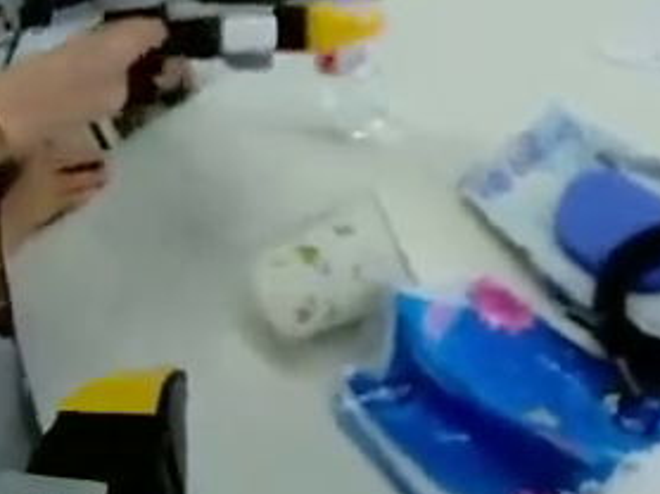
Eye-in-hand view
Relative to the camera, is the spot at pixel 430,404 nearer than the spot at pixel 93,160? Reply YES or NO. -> YES
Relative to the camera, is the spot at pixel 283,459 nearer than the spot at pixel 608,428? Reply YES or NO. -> NO
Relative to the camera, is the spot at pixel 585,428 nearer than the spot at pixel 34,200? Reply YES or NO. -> YES
